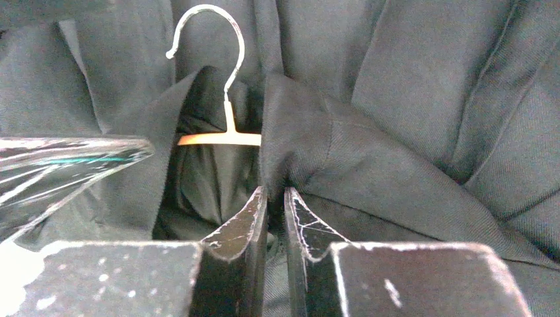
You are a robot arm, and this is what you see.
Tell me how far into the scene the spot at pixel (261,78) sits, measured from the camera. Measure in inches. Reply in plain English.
In this image, the depth of the spot at pixel (261,78) is roughly 9.1 in.
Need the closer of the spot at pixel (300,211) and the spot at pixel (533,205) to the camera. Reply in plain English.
From the camera's viewpoint, the closer of the spot at pixel (300,211) and the spot at pixel (533,205) is the spot at pixel (300,211).
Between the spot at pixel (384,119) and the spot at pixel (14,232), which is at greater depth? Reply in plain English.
Of the two, the spot at pixel (384,119) and the spot at pixel (14,232), the farther is the spot at pixel (384,119).
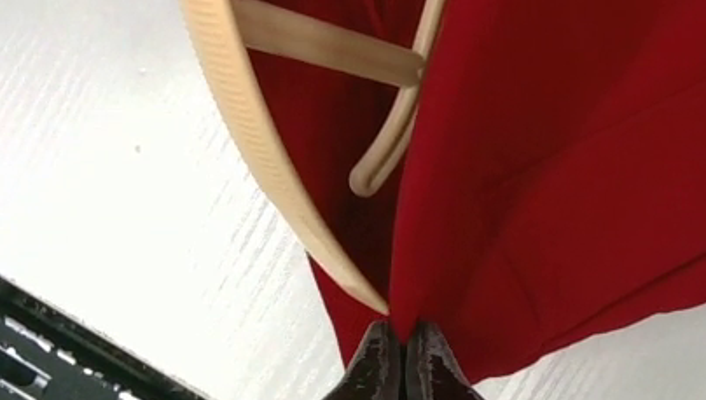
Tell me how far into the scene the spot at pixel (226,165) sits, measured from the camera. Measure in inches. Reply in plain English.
In this image, the depth of the spot at pixel (226,165) is roughly 9.9 in.
